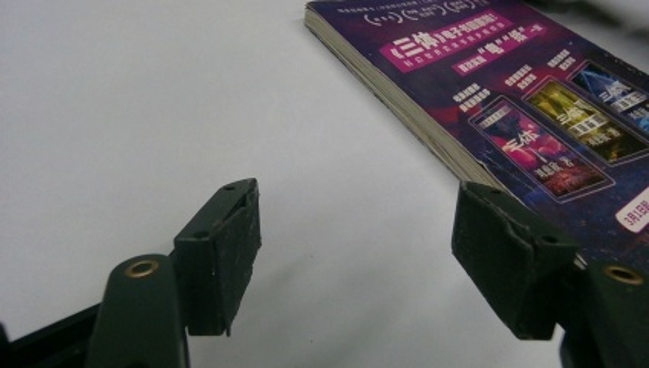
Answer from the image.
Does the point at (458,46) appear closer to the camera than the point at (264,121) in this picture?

No.

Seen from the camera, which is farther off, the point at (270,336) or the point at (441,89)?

The point at (441,89).

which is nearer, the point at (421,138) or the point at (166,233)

The point at (166,233).

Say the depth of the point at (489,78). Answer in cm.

19.8cm.

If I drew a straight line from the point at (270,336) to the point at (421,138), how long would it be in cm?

11.6cm.

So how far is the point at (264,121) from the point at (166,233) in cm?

7.0cm.

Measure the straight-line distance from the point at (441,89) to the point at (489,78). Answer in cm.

4.0cm.

